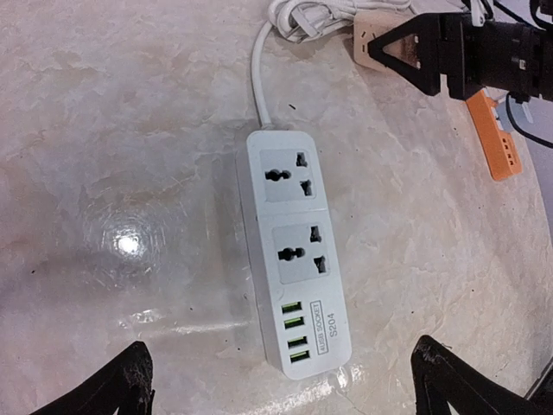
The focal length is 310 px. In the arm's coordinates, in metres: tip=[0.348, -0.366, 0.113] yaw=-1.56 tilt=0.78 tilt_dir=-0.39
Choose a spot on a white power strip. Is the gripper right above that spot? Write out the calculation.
White power strip: pixel (285, 207)
Going straight down, the gripper lands at: (222, 323)
Offset right in the picture: about 0.034 m
Offset up in the picture: about 0.074 m
Picture right, in the arm's axes = (cos(yaw), sin(yaw)) = (cos(-1.56), sin(-1.56)) = (0.011, -1.000)
Picture up, in the arm's axes = (-sin(yaw), cos(yaw)) = (1.000, 0.011)
Move = offset right * picture right + offset up * picture up = 0.034 * (0.011, -1.000) + 0.074 * (1.000, 0.011) = (0.074, -0.033) m
Goal = tip + move = (0.348, -0.366) + (0.074, -0.033) = (0.422, -0.399) m
Distance to move = sqrt(0.074^2 + (-0.033)^2) = 0.081 m
Lined up (within 0.02 m)? 0.081 >= 0.02, so no
